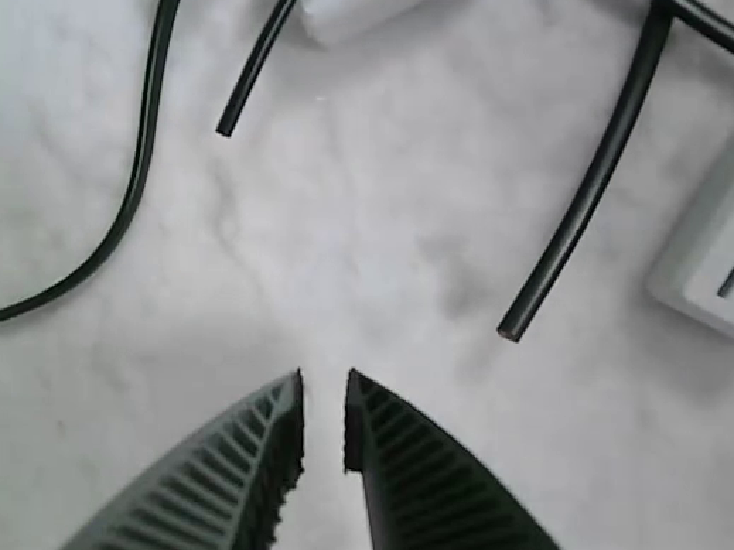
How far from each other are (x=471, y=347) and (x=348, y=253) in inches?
1.32

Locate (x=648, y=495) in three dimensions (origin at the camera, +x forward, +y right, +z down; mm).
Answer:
(142, 60, 47)

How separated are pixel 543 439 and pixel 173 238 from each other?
94 mm

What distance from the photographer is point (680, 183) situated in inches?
5.34

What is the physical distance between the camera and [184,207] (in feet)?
0.480

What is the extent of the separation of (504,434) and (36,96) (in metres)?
0.133

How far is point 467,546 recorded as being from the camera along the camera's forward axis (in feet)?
0.294

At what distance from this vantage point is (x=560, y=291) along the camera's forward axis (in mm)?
139

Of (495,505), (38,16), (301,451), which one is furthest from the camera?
(38,16)

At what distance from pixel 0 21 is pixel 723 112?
0.162 meters

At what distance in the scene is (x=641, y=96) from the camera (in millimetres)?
132

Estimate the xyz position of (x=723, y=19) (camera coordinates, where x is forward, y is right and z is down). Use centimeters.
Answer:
(12.8, 6.8, -4.9)

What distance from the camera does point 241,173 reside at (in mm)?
144

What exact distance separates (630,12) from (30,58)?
0.134m

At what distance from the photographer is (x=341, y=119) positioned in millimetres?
140

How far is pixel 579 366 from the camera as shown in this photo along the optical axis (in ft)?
0.460

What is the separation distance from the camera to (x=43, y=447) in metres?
0.155

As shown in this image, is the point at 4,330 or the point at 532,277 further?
the point at 4,330

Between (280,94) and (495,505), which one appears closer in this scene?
(495,505)

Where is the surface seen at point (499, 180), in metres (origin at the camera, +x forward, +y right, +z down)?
(0.138, 0.028, -0.020)

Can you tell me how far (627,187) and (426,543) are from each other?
8.5 cm

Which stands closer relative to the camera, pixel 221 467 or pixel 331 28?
pixel 221 467

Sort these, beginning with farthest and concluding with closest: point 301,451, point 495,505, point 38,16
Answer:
1. point 38,16
2. point 301,451
3. point 495,505
